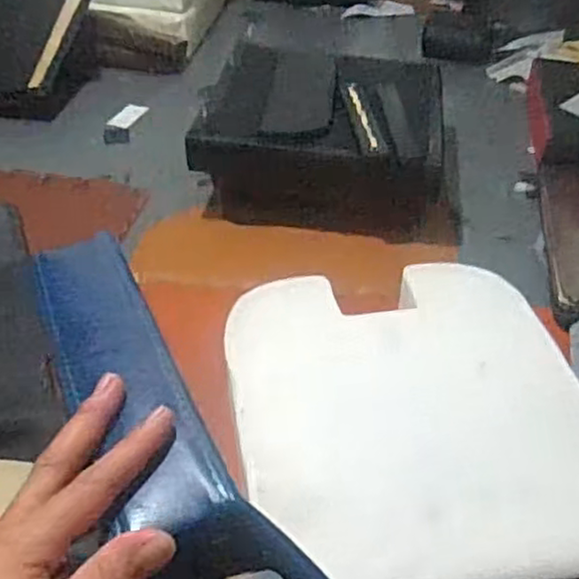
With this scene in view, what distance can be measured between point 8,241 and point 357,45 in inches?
61.80

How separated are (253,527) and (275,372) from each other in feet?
2.111

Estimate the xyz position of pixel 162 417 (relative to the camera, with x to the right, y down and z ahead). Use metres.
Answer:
(-0.063, 0.064, 0.354)

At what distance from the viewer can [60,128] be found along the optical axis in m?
1.691

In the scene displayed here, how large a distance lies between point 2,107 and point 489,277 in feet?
3.983

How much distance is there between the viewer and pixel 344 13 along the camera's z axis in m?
2.445

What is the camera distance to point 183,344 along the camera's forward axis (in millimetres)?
1232

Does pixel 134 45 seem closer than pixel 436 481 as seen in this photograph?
No

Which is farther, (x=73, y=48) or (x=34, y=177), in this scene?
(x=73, y=48)

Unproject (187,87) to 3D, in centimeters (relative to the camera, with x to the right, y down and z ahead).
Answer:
(-27.6, -55.1, 193.6)

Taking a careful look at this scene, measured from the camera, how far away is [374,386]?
936 millimetres

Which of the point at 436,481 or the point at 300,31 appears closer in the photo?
the point at 436,481

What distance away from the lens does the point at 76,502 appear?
323mm

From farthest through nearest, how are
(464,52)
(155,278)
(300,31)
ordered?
1. (300,31)
2. (464,52)
3. (155,278)

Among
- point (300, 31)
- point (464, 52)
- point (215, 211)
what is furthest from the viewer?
point (300, 31)

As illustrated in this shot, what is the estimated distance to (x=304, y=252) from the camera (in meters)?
1.375

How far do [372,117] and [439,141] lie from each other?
0.451ft

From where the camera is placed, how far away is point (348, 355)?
987 mm

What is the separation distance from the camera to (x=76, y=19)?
1782 millimetres

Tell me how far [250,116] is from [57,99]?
1.881 feet

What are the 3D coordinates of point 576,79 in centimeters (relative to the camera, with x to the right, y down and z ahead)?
(76.3, -55.8, 180.0)

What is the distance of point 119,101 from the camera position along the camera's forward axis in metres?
1.772

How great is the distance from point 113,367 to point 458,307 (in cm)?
77.9
